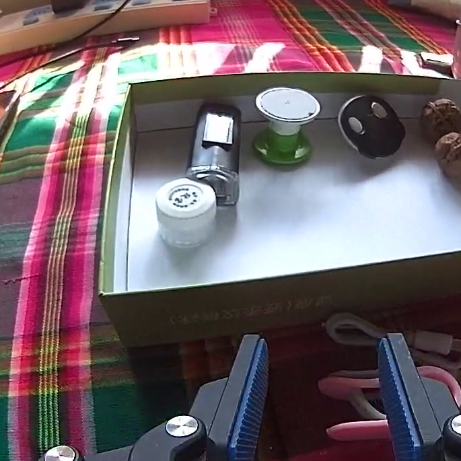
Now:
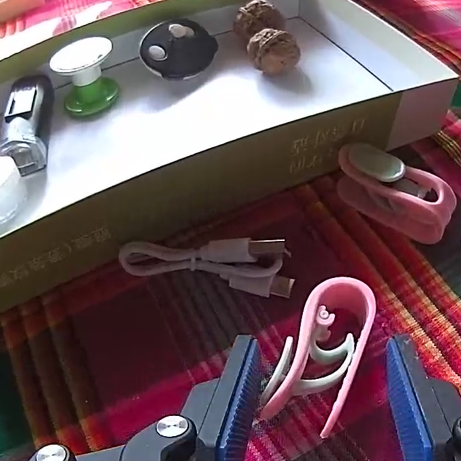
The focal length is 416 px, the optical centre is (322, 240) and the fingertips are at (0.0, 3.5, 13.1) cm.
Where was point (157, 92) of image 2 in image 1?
[348, 162]
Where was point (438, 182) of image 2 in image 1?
out of view
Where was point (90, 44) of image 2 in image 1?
[298, 96]
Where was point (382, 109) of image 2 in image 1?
out of view
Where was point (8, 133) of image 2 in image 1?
[203, 158]
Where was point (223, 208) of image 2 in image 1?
[422, 301]
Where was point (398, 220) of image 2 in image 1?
out of view
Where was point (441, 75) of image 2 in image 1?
out of view
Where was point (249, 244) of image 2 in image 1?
[452, 341]
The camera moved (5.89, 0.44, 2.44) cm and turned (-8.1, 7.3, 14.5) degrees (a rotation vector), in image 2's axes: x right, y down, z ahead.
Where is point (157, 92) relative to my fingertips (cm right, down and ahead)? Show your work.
Same point in image 1: (348, 162)
Lens distortion: too large to triangulate
Estimated depth ~ 20.1 cm
Right of the camera ~ -8.9 cm
Down from the camera ~ -7.9 cm
From the fingertips = (right, down, depth) - fingertips = (-8.9, -7.9, 20.1) - (0.0, 3.5, 13.1) = (-8.9, -11.4, 7.0) cm
Between the fingers? no
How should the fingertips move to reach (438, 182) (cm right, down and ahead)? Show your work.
Same point in image 1: out of view, so can't triangulate
Estimated depth ~ 15.3 cm
Right of the camera = (x - centre x) * depth / focal length = (438 - 322) * 15.3 / 416 = 4.3 cm
Down from the camera = (y - centre y) * depth / focal length = (182 - 240) * 15.3 / 416 = -2.1 cm
From the fingertips = (right, down, depth) - fingertips = (4.3, -2.1, 15.3) - (0.0, 3.5, 13.1) = (4.3, -5.6, 2.2) cm
Between the fingers? no
